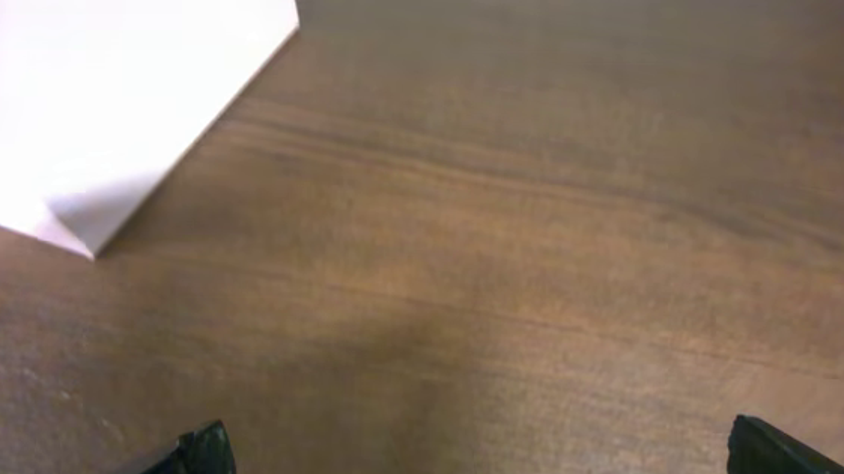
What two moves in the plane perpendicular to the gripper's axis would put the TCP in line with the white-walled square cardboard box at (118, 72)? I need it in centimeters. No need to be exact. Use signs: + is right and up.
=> -14, 6
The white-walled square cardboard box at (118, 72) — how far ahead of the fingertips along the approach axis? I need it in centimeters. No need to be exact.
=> 13
